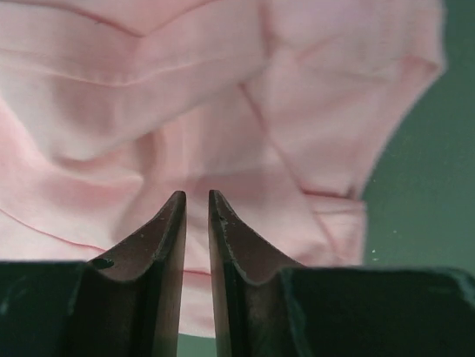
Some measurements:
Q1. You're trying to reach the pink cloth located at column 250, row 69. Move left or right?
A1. Right.

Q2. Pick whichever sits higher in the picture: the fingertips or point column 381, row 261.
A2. The fingertips.

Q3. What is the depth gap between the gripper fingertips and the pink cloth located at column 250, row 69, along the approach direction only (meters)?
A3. About 0.03 m.

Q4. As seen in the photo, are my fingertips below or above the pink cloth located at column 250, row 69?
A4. Below.

